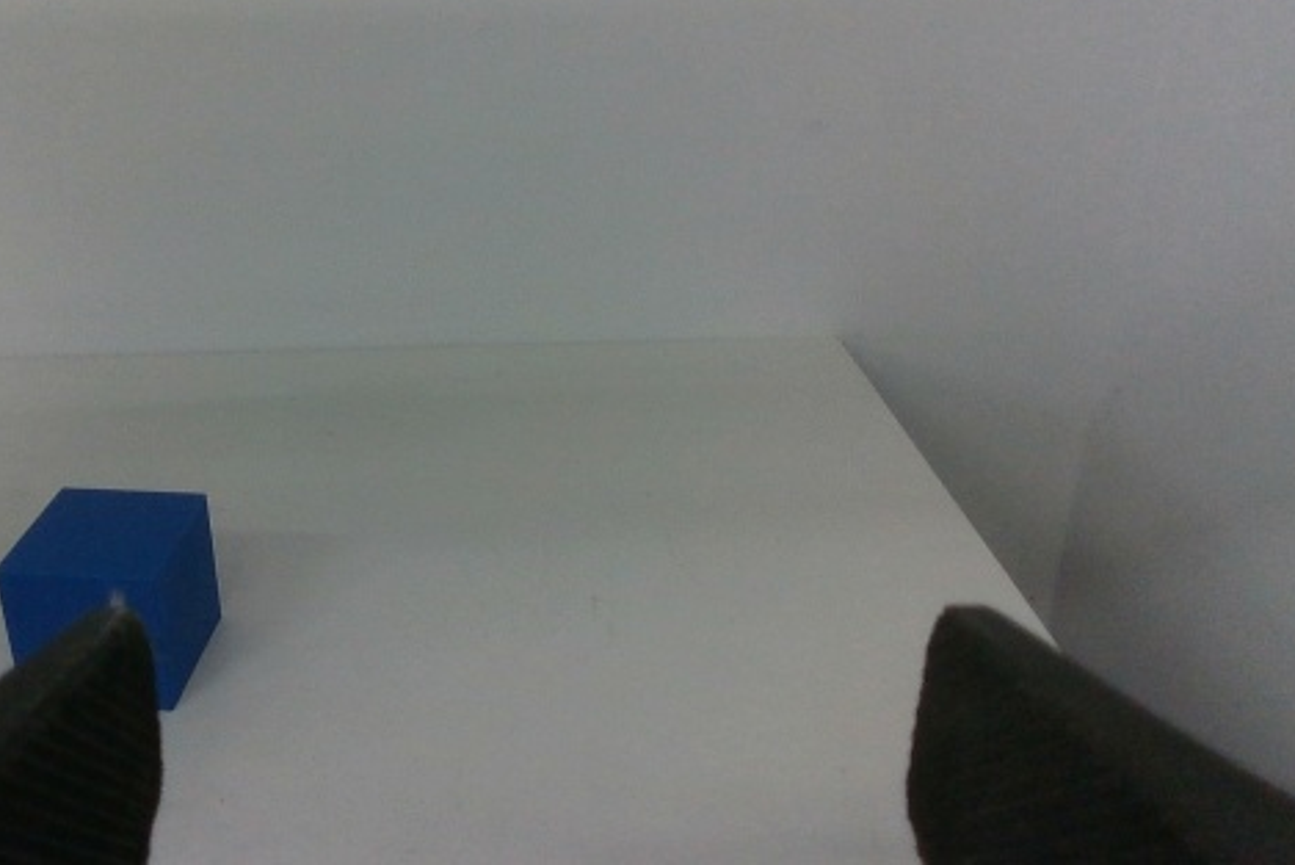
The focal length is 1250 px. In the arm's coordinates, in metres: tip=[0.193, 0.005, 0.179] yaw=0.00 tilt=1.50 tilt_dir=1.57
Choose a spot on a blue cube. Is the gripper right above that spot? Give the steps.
Blue cube: pixel (114, 581)
Spot straight below the gripper: below the picture
Gap right in the picture ≈ -0.114 m
Gap up in the picture ≈ 0.222 m
Picture right, in the arm's axes = (cos(yaw), sin(yaw)) = (cos(0.00), sin(0.00)) = (1.000, 0.000)
Picture up, in the arm's axes = (-sin(yaw), cos(yaw)) = (0.000, 1.000)
Move = gap right × picture right + gap up × picture up = -0.114 × (1.000, 0.000) + 0.222 × (0.000, 1.000) = (-0.114, 0.222) m
Target = tip + move = (0.193, 0.005) + (-0.114, 0.222) = (0.079, 0.227) m
Length of the move = √((-0.114)² + 0.222²) = 0.250 m
Lined up (within 0.02 m)? 0.250 ≥ 0.02, so no
